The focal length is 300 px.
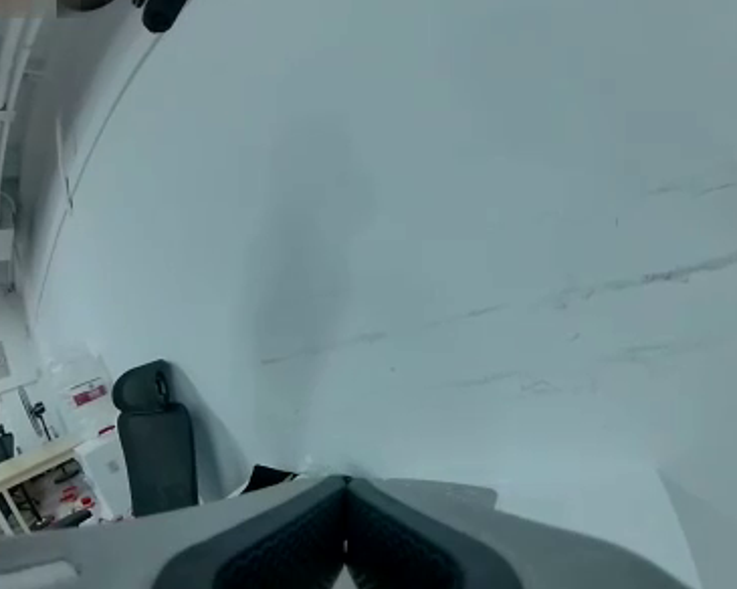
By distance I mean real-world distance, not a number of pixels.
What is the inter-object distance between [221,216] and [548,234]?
649 mm

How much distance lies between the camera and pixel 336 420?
58.7 centimetres

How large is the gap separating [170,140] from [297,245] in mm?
553

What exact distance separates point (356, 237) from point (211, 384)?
60.8 centimetres

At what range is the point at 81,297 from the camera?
1267 millimetres

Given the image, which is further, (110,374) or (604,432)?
(110,374)

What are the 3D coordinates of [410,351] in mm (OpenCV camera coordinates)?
(71, 95, 498)

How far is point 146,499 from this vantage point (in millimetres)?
787

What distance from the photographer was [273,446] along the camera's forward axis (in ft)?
2.267

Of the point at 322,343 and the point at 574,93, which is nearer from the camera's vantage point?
the point at 574,93

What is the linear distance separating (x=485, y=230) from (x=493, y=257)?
0.039 metres

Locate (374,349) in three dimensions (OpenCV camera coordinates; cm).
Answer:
(1.1, 9.7, 52.9)

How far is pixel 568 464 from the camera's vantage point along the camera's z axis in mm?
393

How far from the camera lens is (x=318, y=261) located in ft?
1.834

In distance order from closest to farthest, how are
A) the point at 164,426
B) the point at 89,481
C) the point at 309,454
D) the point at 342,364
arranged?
the point at 342,364
the point at 309,454
the point at 164,426
the point at 89,481

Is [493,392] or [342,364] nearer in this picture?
[493,392]

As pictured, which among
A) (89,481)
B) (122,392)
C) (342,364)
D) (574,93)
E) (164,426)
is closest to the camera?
(574,93)

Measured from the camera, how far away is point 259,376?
0.675 m

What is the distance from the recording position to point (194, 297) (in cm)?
75.0

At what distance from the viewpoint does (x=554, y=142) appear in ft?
1.205

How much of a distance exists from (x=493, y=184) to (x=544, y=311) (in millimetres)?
190

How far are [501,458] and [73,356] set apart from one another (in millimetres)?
1825

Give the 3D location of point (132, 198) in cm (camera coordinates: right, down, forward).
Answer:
(-78.1, -34.4, 86.0)
